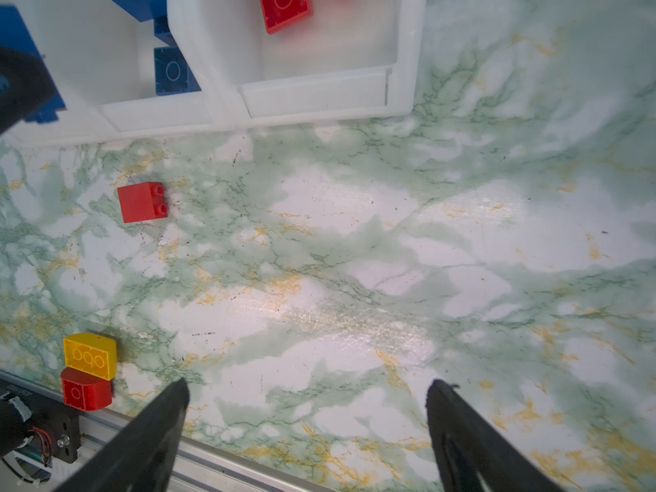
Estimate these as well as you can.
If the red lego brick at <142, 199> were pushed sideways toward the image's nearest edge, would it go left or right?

Left

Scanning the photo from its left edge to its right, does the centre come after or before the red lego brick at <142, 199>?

After

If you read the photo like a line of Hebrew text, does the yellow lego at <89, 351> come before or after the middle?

After

